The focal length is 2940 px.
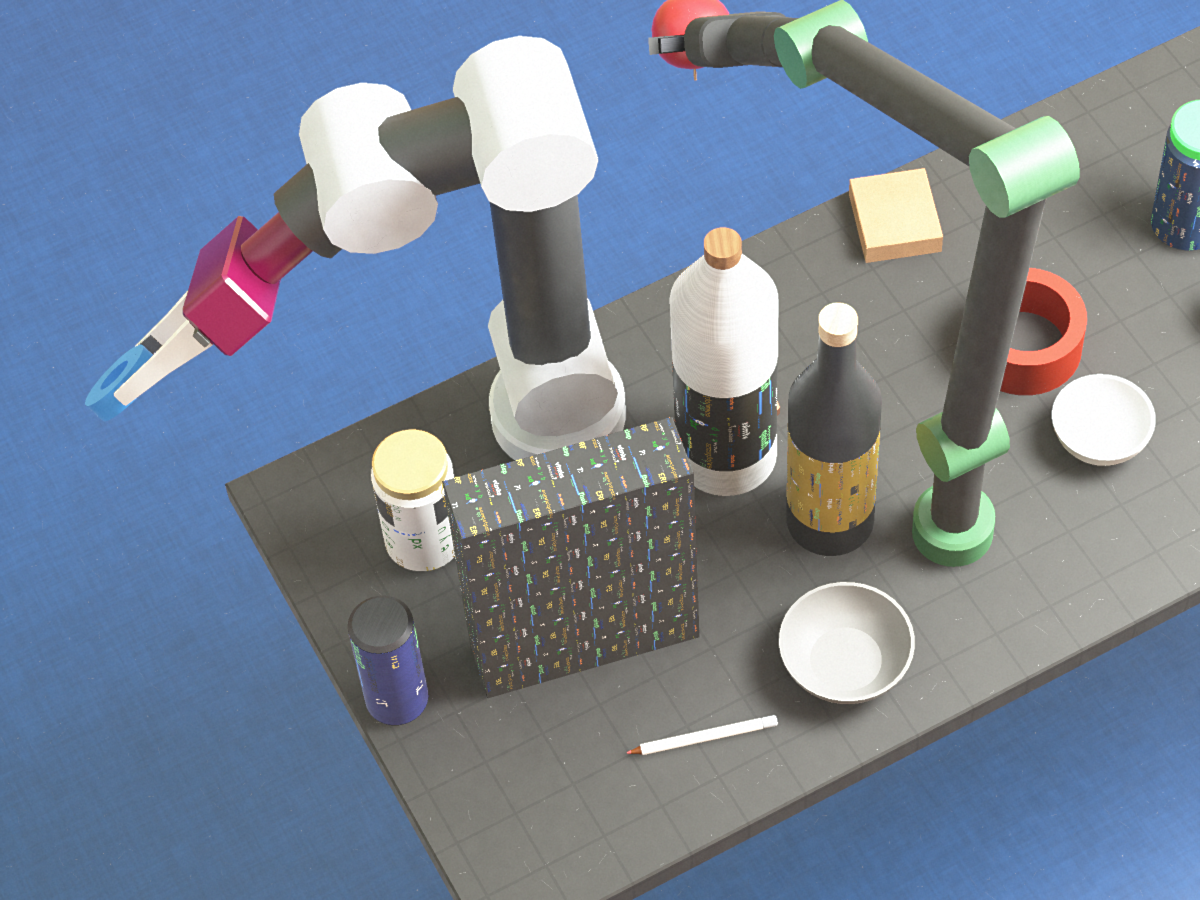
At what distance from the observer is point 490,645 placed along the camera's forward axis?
2.390m

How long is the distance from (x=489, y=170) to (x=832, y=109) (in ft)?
5.506

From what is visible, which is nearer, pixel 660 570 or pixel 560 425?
pixel 660 570

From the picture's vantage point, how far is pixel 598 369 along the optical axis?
8.158 feet

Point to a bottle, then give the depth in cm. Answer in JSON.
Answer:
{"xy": [833, 442], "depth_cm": 237.0}

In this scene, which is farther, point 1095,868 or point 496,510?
point 1095,868

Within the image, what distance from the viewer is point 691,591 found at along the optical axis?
2416 millimetres

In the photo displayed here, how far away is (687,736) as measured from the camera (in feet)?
7.960

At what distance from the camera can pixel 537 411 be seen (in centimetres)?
250.4

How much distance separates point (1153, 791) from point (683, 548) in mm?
1129

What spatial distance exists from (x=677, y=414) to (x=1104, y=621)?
15.75 inches

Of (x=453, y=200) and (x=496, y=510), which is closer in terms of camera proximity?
(x=496, y=510)

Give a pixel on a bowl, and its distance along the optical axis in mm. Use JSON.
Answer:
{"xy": [846, 642], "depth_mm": 2472}

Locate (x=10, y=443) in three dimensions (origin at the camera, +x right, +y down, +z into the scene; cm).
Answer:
(-72.4, -0.8, 361.1)

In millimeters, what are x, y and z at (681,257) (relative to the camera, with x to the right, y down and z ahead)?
(103, -243, 3716)

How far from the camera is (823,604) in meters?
2.475

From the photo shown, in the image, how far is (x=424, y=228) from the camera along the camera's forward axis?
231.9 cm

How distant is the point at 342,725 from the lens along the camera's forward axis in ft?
11.095

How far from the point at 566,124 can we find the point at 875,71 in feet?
0.776
